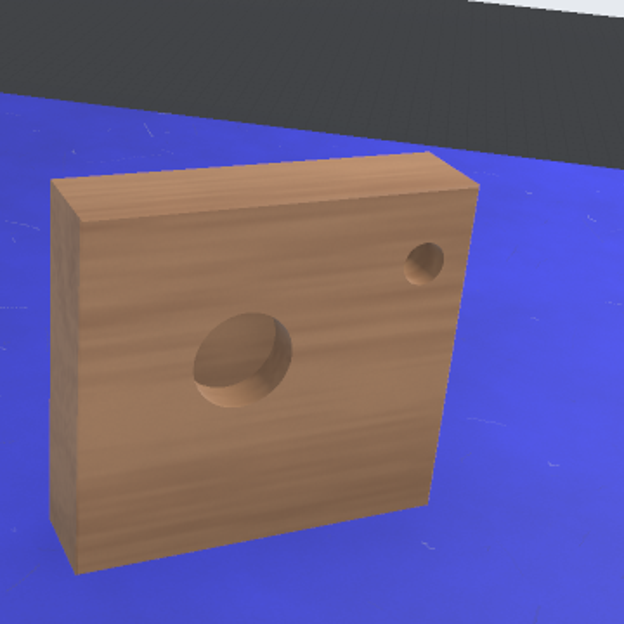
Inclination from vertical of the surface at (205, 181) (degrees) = 90°
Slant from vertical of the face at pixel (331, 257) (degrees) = 0°
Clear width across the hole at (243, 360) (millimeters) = 25 mm
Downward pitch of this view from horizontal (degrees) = 26°
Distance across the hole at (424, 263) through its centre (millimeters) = 11 mm
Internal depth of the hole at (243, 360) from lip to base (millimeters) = 10 mm
